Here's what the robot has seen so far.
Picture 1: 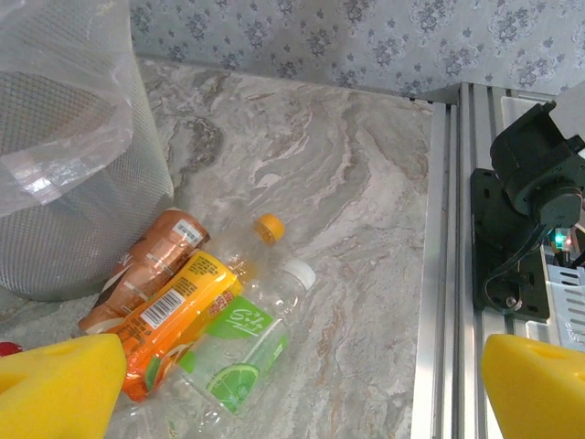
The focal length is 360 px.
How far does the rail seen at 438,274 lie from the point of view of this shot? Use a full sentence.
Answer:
The distance between the lens and the rail seen at 438,274 is 39.1 centimeters.
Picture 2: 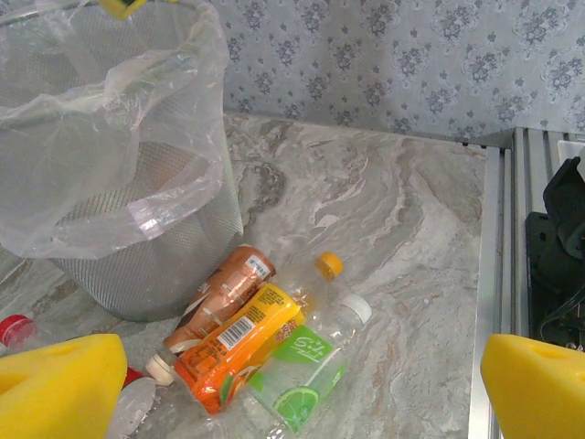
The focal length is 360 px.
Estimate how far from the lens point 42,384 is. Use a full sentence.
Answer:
The distance between the camera and point 42,384 comes out to 6.6 centimeters.
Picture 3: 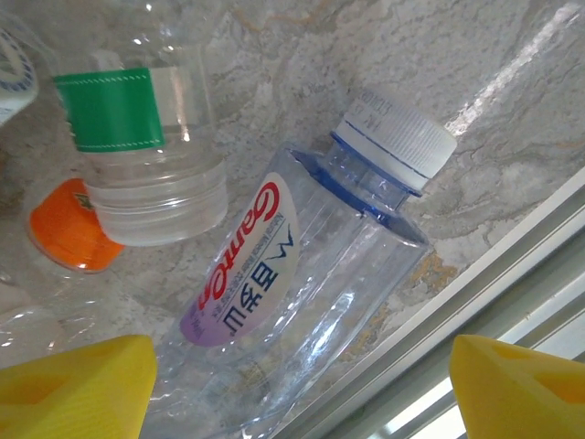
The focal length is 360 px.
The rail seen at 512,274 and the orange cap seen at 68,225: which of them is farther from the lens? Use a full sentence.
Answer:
Of the rail seen at 512,274 and the orange cap seen at 68,225, the one farther from the camera is the rail.
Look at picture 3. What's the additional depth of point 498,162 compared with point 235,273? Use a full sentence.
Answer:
The depth of point 498,162 minus the depth of point 235,273 comes out to 3.4 centimeters.
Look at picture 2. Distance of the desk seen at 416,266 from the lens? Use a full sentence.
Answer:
The distance between the lens and the desk seen at 416,266 is 44.4 centimeters.
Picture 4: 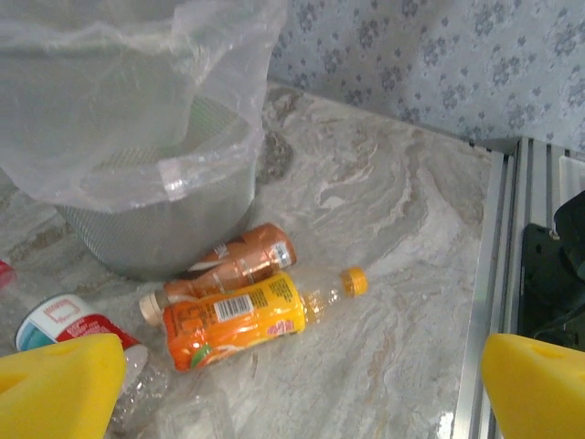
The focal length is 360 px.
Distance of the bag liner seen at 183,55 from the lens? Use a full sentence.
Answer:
Seen from the camera, the bag liner seen at 183,55 lies at a depth of 18.7 centimeters.
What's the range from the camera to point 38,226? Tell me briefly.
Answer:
Measured from the camera, point 38,226 is 43.9 centimeters away.
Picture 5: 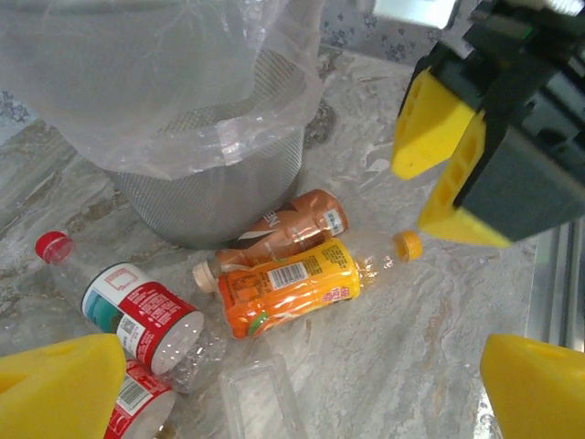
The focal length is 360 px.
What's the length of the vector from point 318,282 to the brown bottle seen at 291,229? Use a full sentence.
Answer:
Going straight from point 318,282 to the brown bottle seen at 291,229 covers 6.2 centimeters.
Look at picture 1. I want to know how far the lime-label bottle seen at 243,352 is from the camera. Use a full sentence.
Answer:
By my estimate, the lime-label bottle seen at 243,352 is 27.8 centimeters from the camera.
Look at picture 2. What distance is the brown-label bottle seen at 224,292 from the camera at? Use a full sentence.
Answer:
The camera is separated from the brown-label bottle seen at 224,292 by 37.4 centimeters.
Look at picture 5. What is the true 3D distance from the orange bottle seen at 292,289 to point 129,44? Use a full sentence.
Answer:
The direct distance between the orange bottle seen at 292,289 and point 129,44 works out to 22.0 centimeters.
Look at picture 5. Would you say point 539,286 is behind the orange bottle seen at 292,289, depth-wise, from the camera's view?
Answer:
Yes.
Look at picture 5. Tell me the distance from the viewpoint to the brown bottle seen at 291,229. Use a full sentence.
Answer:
The image puts the brown bottle seen at 291,229 at a depth of 35.5 centimeters.
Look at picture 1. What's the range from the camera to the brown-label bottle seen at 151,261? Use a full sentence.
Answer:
The image puts the brown-label bottle seen at 151,261 at a depth of 32.7 centimeters.
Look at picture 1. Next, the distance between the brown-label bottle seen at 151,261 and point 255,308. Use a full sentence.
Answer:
The estimated distance from point 255,308 to the brown-label bottle seen at 151,261 is 10.8 centimeters.
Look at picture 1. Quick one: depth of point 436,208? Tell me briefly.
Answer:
The depth of point 436,208 is 44.6 centimeters.
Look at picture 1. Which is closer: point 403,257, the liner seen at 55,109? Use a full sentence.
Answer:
In the depth comparison of point 403,257 and the liner seen at 55,109, the closer one is the liner seen at 55,109.
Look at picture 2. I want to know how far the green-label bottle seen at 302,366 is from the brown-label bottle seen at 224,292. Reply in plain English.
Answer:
Straight-line distance, the green-label bottle seen at 302,366 to the brown-label bottle seen at 224,292: 11.3 centimeters.
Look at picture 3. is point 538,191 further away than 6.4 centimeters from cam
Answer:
Yes.
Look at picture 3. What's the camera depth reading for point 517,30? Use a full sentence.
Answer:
The distance between the camera and point 517,30 comes out to 11.9 centimeters.
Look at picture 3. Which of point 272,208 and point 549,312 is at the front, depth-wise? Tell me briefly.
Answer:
Depth-wise, of point 272,208 and point 549,312, the nearer is point 272,208.
